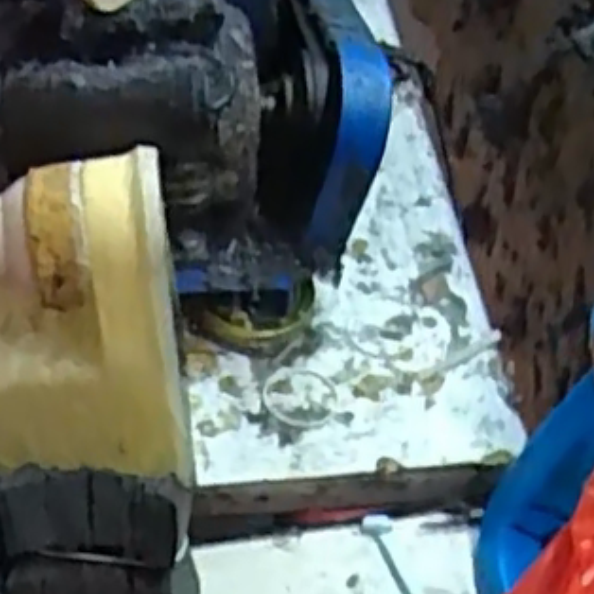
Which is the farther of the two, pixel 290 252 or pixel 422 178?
pixel 422 178

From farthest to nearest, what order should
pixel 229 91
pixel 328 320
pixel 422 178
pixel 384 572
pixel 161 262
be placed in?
pixel 422 178 > pixel 328 320 > pixel 384 572 > pixel 229 91 > pixel 161 262

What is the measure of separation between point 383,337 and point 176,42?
0.26 metres

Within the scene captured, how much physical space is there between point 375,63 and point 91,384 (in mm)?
260

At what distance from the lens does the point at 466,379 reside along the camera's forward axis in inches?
28.40

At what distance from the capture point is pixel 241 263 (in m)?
0.69

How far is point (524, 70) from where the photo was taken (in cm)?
125.2

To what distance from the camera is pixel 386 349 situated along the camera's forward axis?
2.402ft

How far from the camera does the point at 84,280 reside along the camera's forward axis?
51.5 centimetres

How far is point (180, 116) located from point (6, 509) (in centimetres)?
22.7

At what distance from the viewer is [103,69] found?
1.839 ft

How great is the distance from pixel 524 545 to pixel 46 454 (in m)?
0.28

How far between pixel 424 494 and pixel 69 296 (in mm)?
276

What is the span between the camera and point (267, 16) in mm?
787

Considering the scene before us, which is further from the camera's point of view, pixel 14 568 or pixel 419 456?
pixel 419 456

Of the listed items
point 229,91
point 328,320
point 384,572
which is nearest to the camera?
point 229,91

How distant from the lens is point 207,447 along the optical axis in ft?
2.19

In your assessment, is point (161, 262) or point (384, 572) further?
point (384, 572)

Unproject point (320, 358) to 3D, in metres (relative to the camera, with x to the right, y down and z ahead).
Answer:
(0.015, 0.041, 0.720)

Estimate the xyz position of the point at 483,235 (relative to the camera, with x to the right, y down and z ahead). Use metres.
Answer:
(0.247, -0.082, 1.489)

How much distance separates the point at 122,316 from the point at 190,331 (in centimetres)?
20.2

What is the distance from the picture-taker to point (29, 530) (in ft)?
1.84

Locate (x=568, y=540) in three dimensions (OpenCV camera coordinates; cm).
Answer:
(13.0, 11.7, 53.8)
